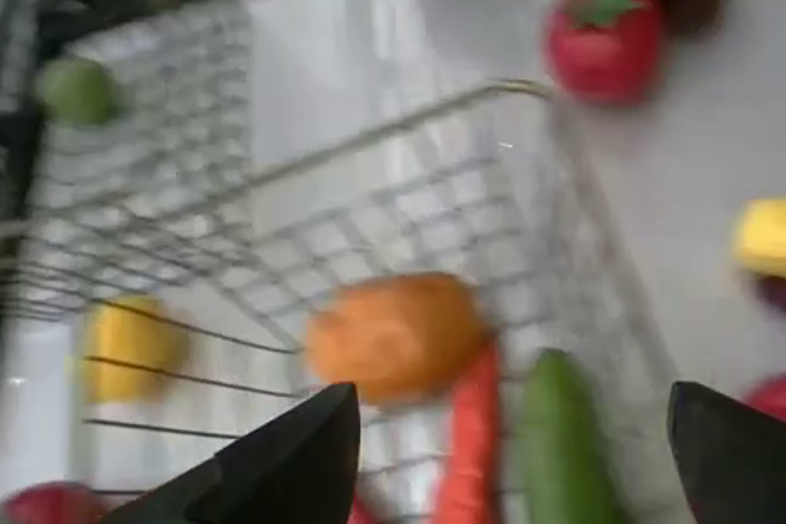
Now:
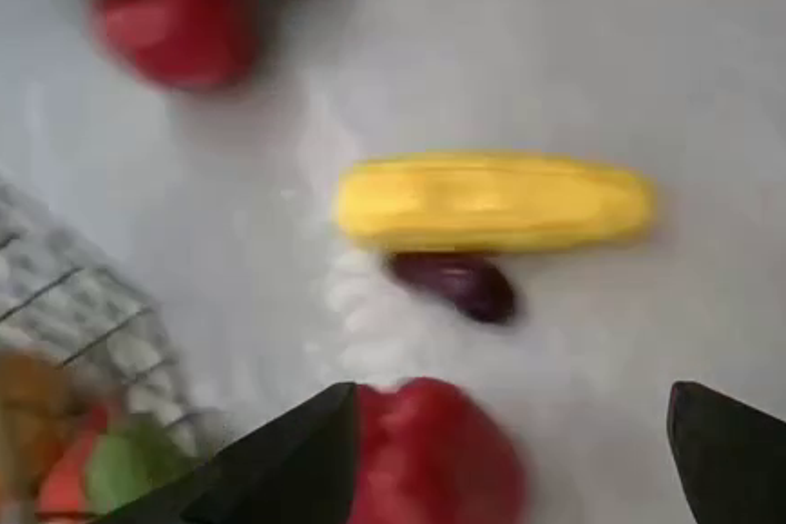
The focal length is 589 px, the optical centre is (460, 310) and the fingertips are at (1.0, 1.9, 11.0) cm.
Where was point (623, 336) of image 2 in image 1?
out of view
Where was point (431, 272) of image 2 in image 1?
out of view
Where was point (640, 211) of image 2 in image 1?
out of view
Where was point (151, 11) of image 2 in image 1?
[609, 43]
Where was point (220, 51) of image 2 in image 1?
[629, 78]
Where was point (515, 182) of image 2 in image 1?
out of view
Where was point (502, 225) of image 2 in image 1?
out of view
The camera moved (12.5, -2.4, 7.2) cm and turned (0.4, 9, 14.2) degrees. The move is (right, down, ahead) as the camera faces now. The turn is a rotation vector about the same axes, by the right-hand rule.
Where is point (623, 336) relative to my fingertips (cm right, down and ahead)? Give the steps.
Match in image 1: out of view, so can't triangulate
Depth: about 22.4 cm
Right of the camera = (x - centre x) * depth / focal length = (623 - 460) * 22.4 / 589 = 6.2 cm
Down from the camera = (y - centre y) * depth / focal length = (336 - 310) * 22.4 / 589 = 1.0 cm
Offset = (right, down, depth) - fingertips = (6.2, 1.0, 22.4) - (1.0, 1.9, 11.0) = (5.2, -0.9, 11.4) cm
Between the fingers? no
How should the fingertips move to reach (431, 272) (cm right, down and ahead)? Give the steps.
Match in image 1: out of view, so can't triangulate
Depth: about 23.1 cm
Right of the camera = (x - centre x) * depth / focal length = (431 - 460) * 23.1 / 589 = -1.1 cm
Down from the camera = (y - centre y) * depth / focal length = (272 - 310) * 23.1 / 589 = -1.5 cm
Offset = (right, down, depth) - fingertips = (-1.1, -1.5, 23.1) - (1.0, 1.9, 11.0) = (-2.1, -3.4, 12.1) cm
Between the fingers? no
